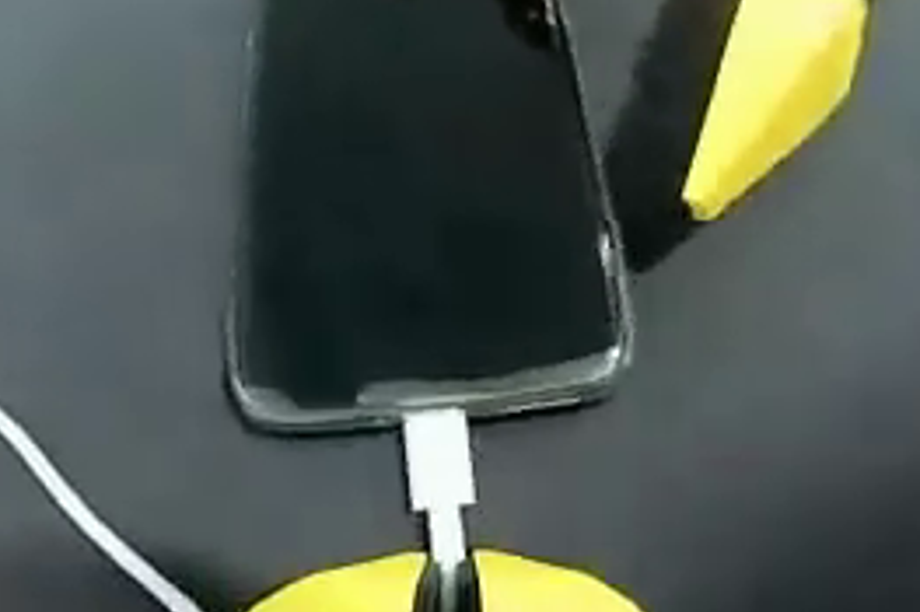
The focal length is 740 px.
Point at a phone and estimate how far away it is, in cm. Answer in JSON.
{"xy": [428, 239], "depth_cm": 14.3}
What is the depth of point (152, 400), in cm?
14.1
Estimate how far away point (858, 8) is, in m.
0.116
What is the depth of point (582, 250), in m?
0.138
